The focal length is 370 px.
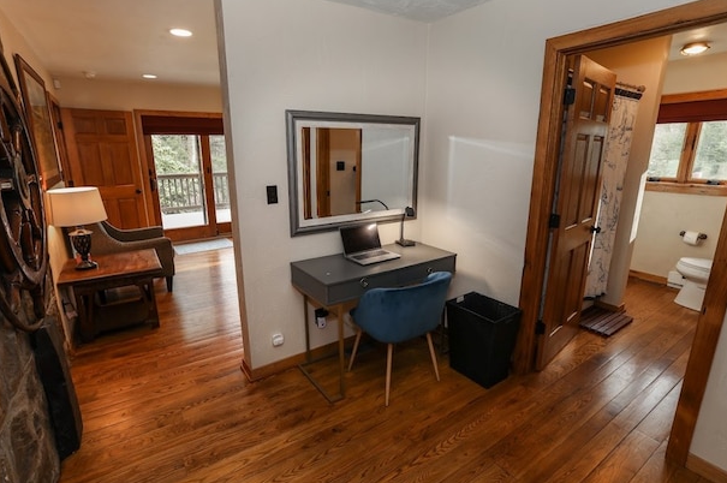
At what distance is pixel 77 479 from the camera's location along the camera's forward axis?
5.64 feet

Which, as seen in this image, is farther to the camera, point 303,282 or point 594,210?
point 594,210

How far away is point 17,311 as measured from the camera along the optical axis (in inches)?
57.4

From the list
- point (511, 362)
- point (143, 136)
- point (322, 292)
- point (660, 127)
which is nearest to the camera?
point (322, 292)

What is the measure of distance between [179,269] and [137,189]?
1.47 meters

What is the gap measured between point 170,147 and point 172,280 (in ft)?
8.93

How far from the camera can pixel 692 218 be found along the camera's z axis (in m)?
3.92

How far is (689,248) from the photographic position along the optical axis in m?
3.97

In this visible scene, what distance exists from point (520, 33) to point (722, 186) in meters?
3.10

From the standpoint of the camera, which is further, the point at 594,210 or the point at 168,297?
the point at 168,297

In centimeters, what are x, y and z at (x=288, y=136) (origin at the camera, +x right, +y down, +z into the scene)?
(-45, -63, 226)

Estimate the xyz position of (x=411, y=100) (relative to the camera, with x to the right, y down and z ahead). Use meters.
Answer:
(0.35, -1.03, 2.75)

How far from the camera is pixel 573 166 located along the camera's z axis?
2347 millimetres

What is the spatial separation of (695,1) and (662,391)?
85.0 inches

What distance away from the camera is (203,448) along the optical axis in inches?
75.4

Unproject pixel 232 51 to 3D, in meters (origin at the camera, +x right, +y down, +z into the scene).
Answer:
(-0.70, -1.01, 1.99)

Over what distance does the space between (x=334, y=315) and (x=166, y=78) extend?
161 inches

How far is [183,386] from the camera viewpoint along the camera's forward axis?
95.5 inches

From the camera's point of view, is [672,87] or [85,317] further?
[672,87]

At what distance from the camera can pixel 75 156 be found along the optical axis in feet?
15.4

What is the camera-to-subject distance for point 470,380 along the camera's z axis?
2.49m

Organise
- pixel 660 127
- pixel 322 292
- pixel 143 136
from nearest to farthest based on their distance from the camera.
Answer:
pixel 322 292 → pixel 660 127 → pixel 143 136

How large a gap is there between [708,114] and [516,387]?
11.3ft
